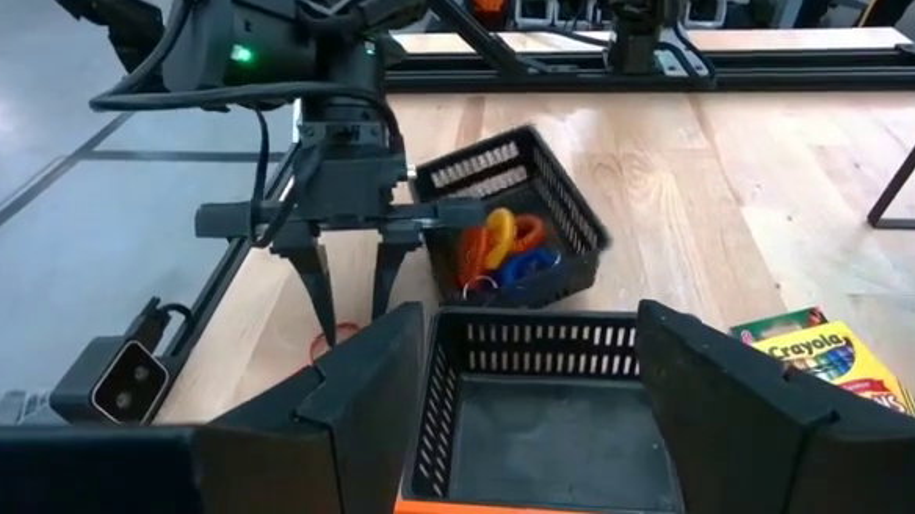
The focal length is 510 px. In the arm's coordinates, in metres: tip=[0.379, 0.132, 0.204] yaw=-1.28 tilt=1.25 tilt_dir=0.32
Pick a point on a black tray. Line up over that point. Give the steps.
Black tray: at (541, 436)
Spot straight below the gripper: below the picture
Offset right in the picture ~ 0.008 m
Offset up in the picture ~ 0.084 m
Picture right, in the arm's axes = (cos(yaw), sin(yaw)) = (cos(-1.28), sin(-1.28)) = (0.287, -0.958)
Picture up, in the arm's axes = (-sin(yaw), cos(yaw)) = (0.958, 0.287)
Move = offset right * picture right + offset up * picture up = 0.008 * (0.287, -0.958) + 0.084 * (0.958, 0.287) = (0.083, 0.016) m
Goal = tip + move = (0.379, 0.132) + (0.083, 0.016) = (0.462, 0.148) m
Length of the move = sqrt(0.083**2 + 0.016**2) = 0.085 m
Lined up before moving (within 0.02 m)? 0.085 >= 0.02, so no
